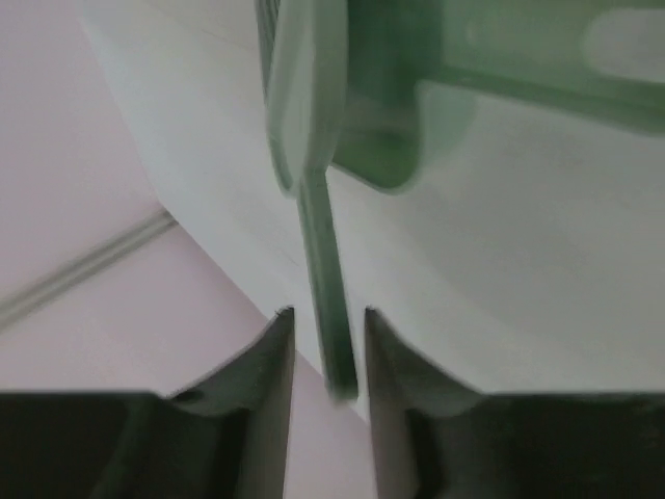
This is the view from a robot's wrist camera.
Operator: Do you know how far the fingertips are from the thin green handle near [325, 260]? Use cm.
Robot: 1.5 cm
